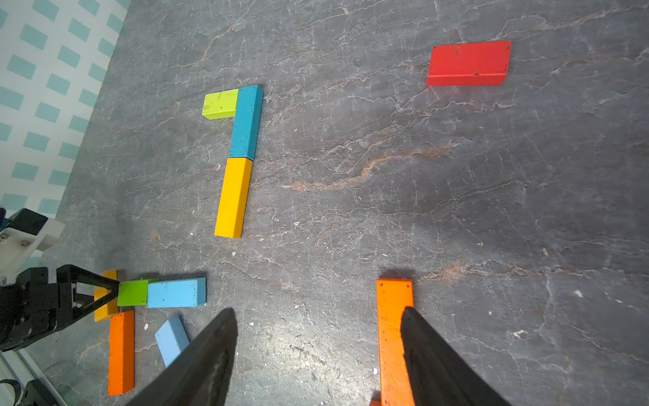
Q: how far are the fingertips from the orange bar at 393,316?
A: 0.118 metres
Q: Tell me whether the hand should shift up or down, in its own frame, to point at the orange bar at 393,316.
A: down
